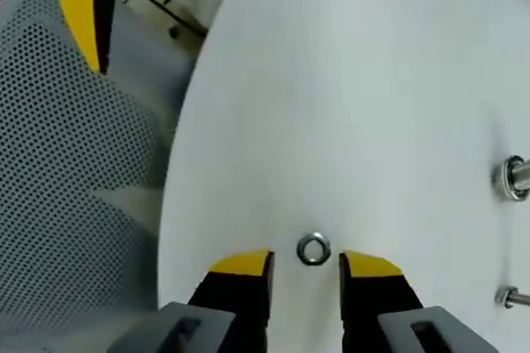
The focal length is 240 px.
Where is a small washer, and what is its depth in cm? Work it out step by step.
Pixel: (315, 248)
Edges: (296, 249), (331, 249)
Size in pixels = 331 - 296 = 35 px
True size ≈ 2.0 cm
Distance from the camera = focal length · true size / size in pixels = 240 · 2.0 / 35 = 13.7 cm
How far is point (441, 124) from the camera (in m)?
0.156
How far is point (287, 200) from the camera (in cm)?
14.2
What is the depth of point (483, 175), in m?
0.142
